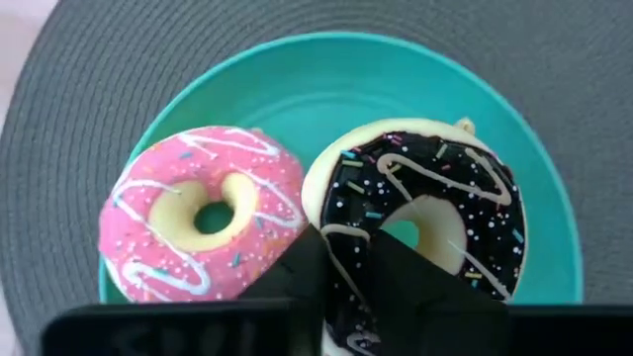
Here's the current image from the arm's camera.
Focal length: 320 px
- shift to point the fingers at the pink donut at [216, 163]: left 5 centimetres, up 2 centimetres
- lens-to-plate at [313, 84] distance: 16 centimetres
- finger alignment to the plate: left 1 centimetre, up 5 centimetres
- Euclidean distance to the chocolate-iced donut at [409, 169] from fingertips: 3 centimetres
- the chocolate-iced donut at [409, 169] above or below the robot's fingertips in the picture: above
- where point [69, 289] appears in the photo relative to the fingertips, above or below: below
